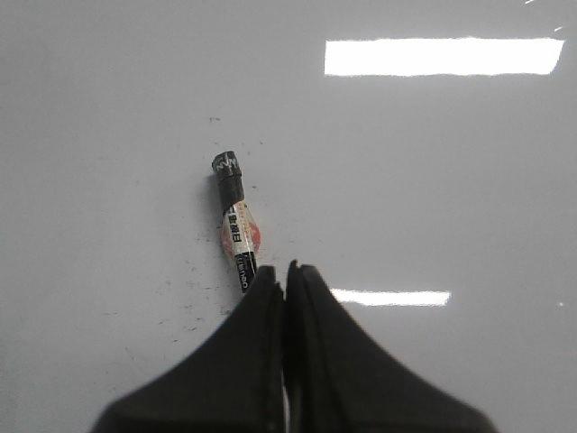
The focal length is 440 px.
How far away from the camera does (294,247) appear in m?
0.350

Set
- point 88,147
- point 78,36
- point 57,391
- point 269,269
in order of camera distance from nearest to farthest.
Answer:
point 269,269 → point 57,391 → point 88,147 → point 78,36

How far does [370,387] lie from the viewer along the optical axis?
0.066m

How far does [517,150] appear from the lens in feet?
1.241

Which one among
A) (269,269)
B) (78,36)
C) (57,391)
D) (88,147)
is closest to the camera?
(269,269)

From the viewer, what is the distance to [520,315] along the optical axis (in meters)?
0.342

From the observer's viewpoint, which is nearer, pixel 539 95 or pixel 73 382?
pixel 73 382

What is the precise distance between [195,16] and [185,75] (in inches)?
2.28

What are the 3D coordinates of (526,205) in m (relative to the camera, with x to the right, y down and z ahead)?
(0.195, 0.007, 0.366)

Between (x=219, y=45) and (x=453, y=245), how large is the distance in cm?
26.2

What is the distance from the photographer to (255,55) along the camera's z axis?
1.285 feet

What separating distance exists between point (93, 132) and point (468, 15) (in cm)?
34.8

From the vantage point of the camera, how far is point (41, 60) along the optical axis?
0.382 meters

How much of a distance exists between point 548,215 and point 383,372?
354 mm

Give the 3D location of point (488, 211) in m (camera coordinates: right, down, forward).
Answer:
(0.163, 0.012, 0.364)

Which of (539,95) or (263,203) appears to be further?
(539,95)

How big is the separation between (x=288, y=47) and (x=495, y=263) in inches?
9.91

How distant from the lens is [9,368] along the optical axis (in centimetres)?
31.6

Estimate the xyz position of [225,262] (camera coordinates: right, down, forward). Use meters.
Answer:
(-0.049, 0.051, 0.344)

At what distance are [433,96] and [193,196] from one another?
0.223 meters

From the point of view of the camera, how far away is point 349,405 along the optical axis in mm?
60

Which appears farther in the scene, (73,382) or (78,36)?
(78,36)

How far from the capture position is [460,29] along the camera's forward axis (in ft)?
1.330
